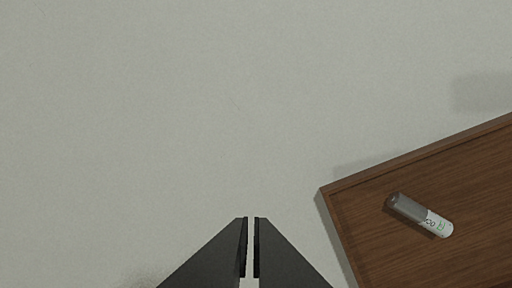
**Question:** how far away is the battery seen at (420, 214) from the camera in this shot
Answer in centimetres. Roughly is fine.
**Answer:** 22 centimetres

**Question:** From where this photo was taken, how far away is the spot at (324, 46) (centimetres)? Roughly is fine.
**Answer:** 22 centimetres

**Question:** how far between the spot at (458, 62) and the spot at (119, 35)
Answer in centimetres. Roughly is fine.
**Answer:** 27 centimetres

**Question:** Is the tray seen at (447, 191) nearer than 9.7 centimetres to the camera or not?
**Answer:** no

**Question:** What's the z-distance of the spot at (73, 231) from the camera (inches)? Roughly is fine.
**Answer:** 9 inches

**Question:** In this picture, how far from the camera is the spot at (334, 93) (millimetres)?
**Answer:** 224 millimetres

